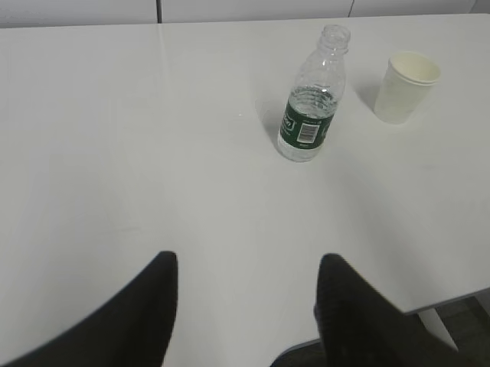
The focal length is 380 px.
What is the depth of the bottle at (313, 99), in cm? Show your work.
True span: about 16.6 cm
Edge pixels: (289, 159), (343, 27)
Span in the image = sqrt((343 - 289)^2 + (159 - 27)^2) = 143 px
Depth = focal length * true span / span in the image = 380 * 16.6 / 143 = 44.1 cm
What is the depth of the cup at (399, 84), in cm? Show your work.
True span: about 5.8 cm
Edge pixels: (385, 74), (420, 100)
Span in the image = sqrt((420 - 385)^2 + (100 - 74)^2) = 44 px
Depth = focal length * true span / span in the image = 380 * 5.8 / 44 = 50.1 cm
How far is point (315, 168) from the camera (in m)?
0.477
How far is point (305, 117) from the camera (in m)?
0.422
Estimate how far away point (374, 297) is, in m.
0.091
